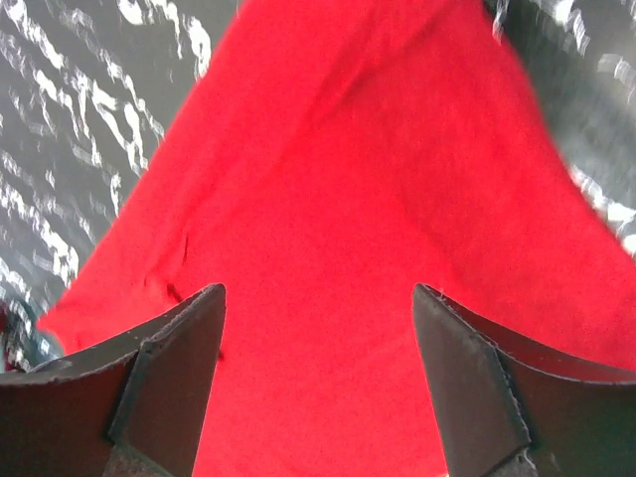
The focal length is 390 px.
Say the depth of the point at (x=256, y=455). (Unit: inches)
Roughly 17.6 inches from the viewpoint.
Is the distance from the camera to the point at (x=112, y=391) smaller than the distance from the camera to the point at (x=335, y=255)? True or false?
true
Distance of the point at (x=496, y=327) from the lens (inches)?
Roughly 3.9 inches.
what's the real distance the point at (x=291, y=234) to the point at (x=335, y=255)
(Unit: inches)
About 1.6 inches.
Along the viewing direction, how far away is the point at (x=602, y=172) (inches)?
Close to 9.0 inches.
